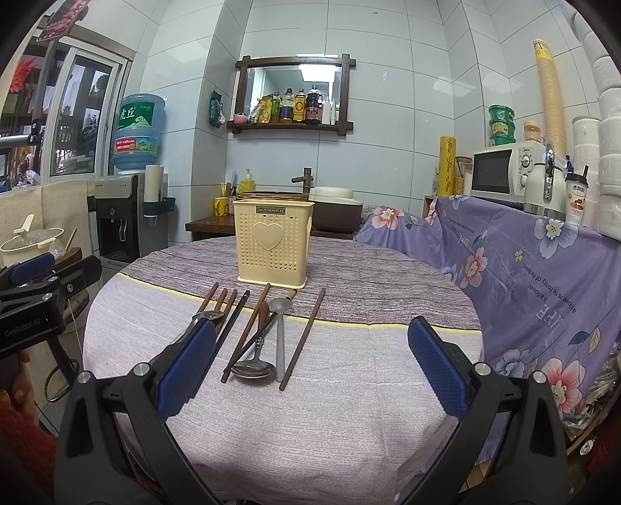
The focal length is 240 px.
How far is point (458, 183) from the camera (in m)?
1.11
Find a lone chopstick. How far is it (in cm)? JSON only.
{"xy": [304, 337], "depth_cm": 29.3}
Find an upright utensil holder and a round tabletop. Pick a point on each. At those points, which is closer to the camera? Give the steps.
Upright utensil holder: pixel (273, 244), depth ≈ 42.3 cm
Round tabletop: pixel (388, 408), depth ≈ 18.1 cm
Depths: 18.1 < 42.3
Answer: round tabletop
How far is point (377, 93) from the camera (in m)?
1.23
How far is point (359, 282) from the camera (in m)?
0.48
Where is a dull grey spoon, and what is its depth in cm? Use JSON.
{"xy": [280, 334], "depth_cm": 29.5}
